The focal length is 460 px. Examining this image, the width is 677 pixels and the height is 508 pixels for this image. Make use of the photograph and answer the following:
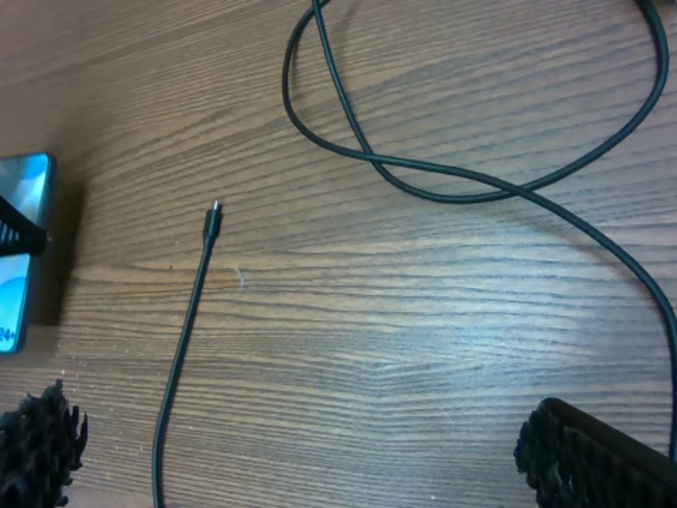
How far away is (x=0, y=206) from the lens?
296 mm

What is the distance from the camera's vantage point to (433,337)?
263 mm

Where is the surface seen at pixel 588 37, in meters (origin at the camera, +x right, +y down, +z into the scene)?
(0.147, -0.127, 0.276)

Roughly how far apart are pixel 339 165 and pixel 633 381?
0.204m

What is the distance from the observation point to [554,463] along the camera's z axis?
9.0cm

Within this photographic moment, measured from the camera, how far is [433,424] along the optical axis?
0.826 feet

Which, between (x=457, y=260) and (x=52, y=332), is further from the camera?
(x=52, y=332)

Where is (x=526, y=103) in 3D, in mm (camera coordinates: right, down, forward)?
(112, -89, 278)

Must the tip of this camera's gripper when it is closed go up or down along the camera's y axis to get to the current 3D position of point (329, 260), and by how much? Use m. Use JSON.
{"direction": "up", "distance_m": 0.030}

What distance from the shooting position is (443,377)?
256 mm

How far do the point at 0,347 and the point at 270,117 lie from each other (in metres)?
0.259

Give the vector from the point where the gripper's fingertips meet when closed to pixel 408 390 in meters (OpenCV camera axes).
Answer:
(0.045, 0.042, 0.165)

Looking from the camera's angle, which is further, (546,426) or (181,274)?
(181,274)

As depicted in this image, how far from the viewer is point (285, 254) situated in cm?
30.6

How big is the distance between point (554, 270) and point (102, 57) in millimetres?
433

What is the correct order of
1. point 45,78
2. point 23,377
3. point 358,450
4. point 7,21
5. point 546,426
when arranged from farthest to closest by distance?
1. point 7,21
2. point 45,78
3. point 23,377
4. point 358,450
5. point 546,426

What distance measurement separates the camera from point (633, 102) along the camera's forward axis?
0.258 m

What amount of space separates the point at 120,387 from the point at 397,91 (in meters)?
0.287

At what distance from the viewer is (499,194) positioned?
268 mm

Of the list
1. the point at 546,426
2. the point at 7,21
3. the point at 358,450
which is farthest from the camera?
the point at 7,21

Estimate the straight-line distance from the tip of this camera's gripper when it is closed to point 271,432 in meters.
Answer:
0.203

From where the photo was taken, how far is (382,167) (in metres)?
0.297

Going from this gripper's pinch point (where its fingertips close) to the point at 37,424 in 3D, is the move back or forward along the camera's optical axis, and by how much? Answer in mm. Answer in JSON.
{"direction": "back", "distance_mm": 17}

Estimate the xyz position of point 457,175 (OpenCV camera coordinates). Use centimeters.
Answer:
(7.0, -4.6, 27.5)

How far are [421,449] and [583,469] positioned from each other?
182mm

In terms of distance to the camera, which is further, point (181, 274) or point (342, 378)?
point (181, 274)

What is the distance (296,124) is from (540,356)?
21.3cm
